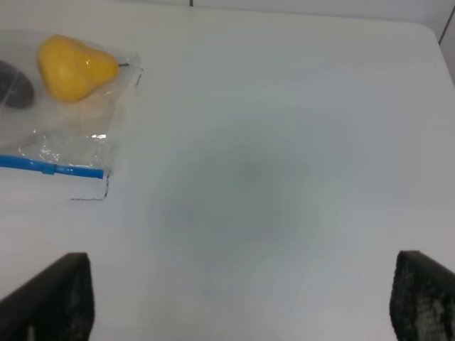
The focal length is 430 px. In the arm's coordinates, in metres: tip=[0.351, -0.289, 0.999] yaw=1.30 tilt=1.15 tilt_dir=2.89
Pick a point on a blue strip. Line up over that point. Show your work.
Blue strip: pixel (18, 163)
Spot straight below the gripper: below the image
Error right in the image ≈ -0.206 m
Error up in the image ≈ 0.242 m
Image right, in the arm's axes = (cos(yaw), sin(yaw)) = (cos(1.30), sin(1.30)) = (0.267, 0.964)
Image up, in the arm's axes = (-sin(yaw), cos(yaw)) = (-0.964, 0.267)
Move = error right · image right + error up · image up = -0.206 · (0.267, 0.964) + 0.242 · (-0.964, 0.267) = (-0.288, -0.134) m
Target = tip + move = (0.351, -0.289) + (-0.288, -0.134) = (0.063, -0.423) m
Distance to move = √((-0.288)² + (-0.134)²) = 0.318 m
Lined up already (within 0.02 m)? 0.318 ≥ 0.02, so no
